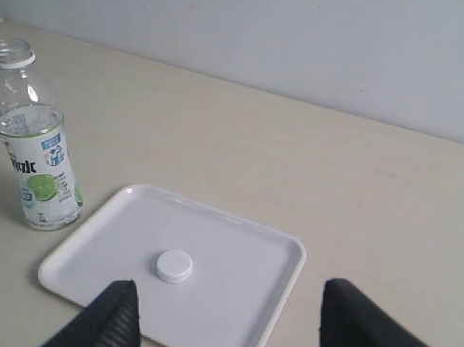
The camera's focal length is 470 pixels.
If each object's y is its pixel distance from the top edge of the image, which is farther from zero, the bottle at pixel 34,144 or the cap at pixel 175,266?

the cap

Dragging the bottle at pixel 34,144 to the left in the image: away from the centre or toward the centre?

away from the centre

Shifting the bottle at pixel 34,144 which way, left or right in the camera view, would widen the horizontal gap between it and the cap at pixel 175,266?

left

